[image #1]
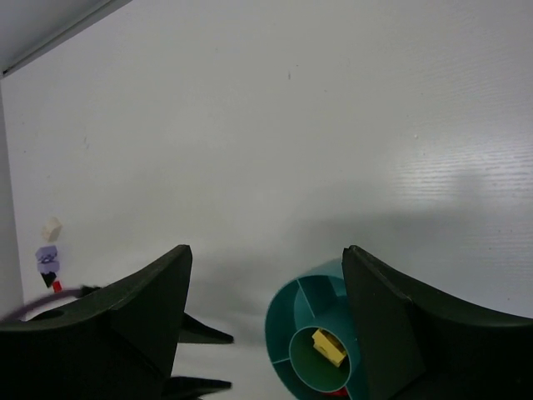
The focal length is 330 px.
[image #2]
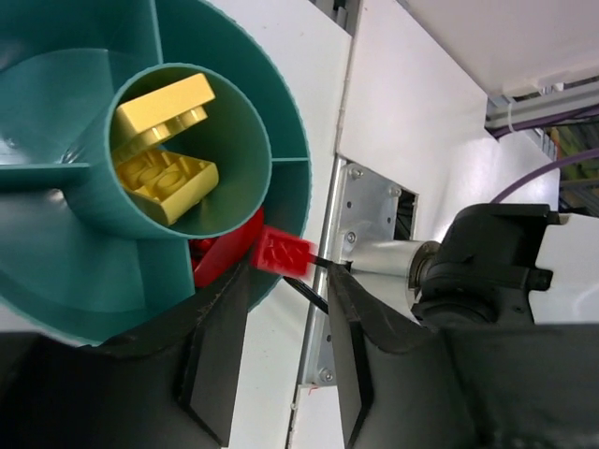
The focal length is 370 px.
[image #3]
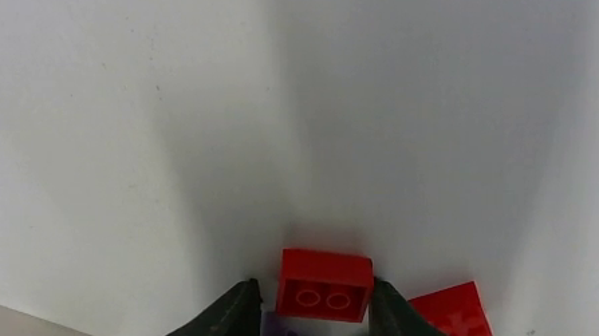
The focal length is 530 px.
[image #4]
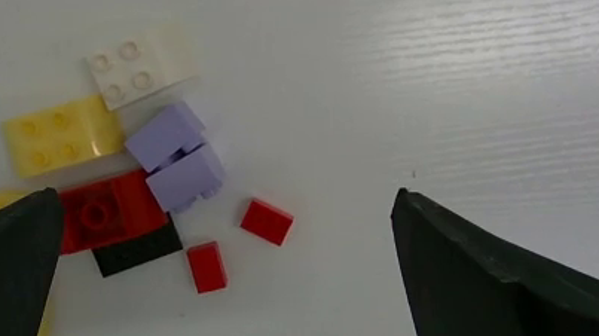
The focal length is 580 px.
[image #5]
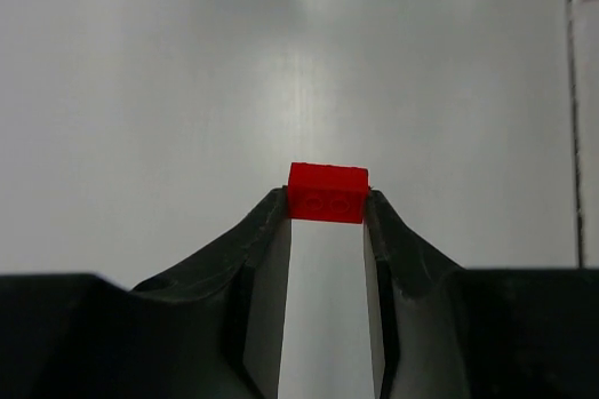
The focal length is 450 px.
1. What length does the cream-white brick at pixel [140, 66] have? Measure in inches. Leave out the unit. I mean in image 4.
2.0
